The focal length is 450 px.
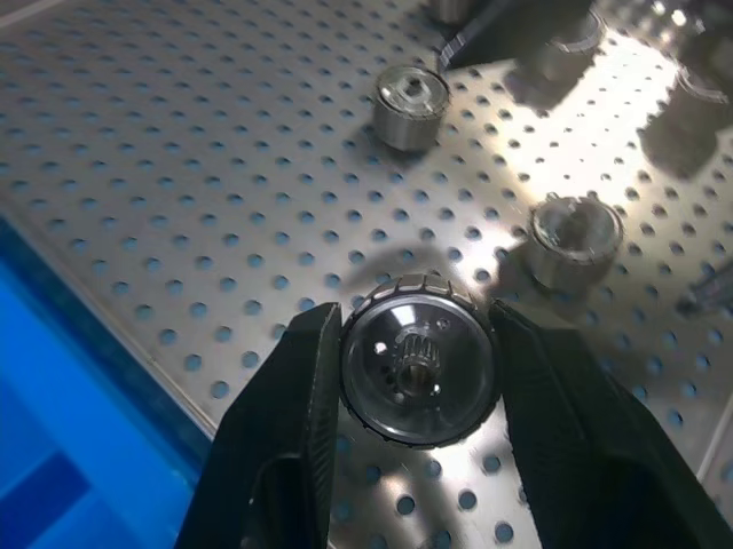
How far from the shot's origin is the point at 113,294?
0.183 m

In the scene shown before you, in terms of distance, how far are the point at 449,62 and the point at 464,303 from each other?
6.7 cm

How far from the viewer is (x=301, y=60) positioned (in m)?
0.256

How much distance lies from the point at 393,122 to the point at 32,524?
0.637ft

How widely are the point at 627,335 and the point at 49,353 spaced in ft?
0.666

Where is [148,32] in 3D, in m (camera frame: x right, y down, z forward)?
(-0.129, -0.143, 0.259)

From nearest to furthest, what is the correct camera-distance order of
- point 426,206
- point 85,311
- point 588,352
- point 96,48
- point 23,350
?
point 588,352, point 23,350, point 85,311, point 426,206, point 96,48

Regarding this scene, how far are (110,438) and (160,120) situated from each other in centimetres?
17.9

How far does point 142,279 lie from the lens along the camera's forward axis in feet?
0.622

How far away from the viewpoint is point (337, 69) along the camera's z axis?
25.1cm

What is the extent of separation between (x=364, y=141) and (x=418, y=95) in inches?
1.44

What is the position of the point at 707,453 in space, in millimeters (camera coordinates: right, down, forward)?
(123, 65, 163)

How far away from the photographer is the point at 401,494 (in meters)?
0.155

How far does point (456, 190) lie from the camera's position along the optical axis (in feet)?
0.712

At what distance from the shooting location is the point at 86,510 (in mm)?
131

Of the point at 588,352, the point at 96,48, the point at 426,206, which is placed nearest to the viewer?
the point at 588,352

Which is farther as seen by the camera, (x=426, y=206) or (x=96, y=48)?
(x=96, y=48)

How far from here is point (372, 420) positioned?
0.103 metres

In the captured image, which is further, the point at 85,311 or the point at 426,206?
the point at 426,206

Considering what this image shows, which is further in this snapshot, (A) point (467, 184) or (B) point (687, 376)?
(A) point (467, 184)

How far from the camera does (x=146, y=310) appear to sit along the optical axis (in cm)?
18.3

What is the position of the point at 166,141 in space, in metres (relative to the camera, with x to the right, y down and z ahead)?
(-0.102, -0.069, 0.225)
